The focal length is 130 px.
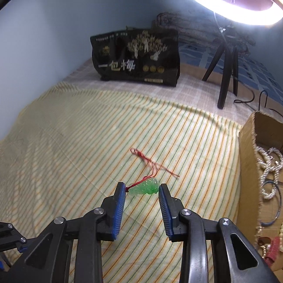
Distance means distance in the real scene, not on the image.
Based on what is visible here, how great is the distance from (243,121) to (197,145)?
0.15 metres

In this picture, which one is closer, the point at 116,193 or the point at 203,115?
the point at 116,193

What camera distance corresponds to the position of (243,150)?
16.2cm

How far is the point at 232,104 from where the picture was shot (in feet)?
0.88

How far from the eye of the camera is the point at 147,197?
0.16 metres

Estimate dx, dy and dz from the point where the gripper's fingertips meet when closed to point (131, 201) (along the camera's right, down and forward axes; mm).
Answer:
(-13, 30, 31)

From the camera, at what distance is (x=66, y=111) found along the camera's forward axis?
28.3 centimetres

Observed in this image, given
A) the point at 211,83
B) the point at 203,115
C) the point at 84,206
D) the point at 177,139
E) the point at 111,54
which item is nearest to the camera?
the point at 84,206

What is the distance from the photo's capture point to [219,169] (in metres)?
0.17

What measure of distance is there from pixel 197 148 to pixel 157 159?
0.216 ft

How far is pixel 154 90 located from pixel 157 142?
0.523ft

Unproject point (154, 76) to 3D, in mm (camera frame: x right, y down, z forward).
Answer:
(33, -164, 305)

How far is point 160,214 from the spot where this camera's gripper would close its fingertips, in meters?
0.05

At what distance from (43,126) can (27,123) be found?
0.09 m

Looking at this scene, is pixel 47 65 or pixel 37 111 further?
pixel 47 65

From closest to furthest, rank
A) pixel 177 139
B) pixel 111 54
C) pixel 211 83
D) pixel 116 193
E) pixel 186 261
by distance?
1. pixel 186 261
2. pixel 116 193
3. pixel 177 139
4. pixel 111 54
5. pixel 211 83

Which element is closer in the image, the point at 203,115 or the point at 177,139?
the point at 177,139

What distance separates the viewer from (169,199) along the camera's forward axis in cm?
9.1

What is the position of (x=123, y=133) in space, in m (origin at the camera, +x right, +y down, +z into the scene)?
(-0.031, -0.014, 0.228)

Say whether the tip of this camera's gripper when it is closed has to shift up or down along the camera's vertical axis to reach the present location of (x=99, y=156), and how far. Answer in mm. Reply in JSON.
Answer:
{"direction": "up", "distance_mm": 23}

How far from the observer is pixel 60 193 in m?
0.17

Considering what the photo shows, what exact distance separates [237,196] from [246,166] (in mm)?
45

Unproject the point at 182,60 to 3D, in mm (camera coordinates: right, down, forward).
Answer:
(169, -341, 467)

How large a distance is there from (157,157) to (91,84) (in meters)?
0.31

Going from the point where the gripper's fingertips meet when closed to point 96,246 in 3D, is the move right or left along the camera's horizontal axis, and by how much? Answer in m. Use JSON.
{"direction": "left", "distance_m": 0.023}

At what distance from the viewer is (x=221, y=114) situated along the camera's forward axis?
0.25 m

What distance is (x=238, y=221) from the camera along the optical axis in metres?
0.12
